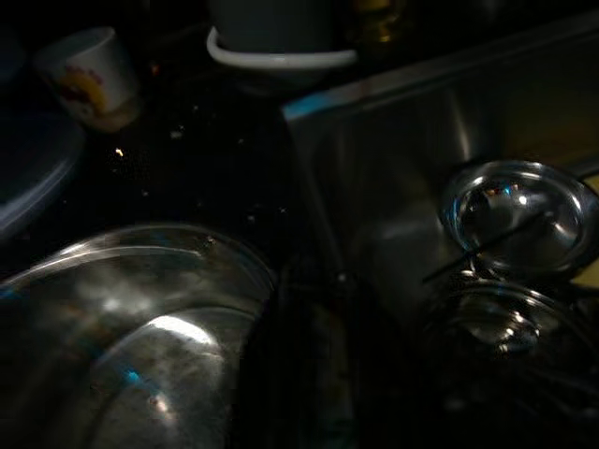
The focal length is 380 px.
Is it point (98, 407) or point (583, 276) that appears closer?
point (98, 407)

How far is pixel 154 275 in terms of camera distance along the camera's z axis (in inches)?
6.91

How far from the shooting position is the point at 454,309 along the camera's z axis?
1.286 ft

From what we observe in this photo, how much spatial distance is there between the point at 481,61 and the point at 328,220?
25.8 cm

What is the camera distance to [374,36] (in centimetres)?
43.0

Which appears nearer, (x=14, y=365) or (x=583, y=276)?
(x=14, y=365)

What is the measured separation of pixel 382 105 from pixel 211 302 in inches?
12.39

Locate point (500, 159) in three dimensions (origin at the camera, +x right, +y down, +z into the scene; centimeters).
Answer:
(24.7, -7.8, 47.5)

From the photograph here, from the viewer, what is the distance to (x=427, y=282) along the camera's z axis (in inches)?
16.93

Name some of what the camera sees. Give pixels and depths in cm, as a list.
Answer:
- steel bowl [121, 346]: 18.0 cm

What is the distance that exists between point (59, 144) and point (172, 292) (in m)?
0.31

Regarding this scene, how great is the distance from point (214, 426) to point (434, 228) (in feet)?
1.33

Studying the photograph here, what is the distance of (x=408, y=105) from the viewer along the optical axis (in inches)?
16.39

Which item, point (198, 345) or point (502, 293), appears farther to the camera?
point (502, 293)

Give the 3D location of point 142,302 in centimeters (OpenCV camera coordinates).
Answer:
(-7.7, 3.9, 18.1)

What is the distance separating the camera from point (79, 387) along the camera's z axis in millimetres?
174

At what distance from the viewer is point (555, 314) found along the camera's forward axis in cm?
36.9

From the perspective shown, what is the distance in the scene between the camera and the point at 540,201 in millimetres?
449
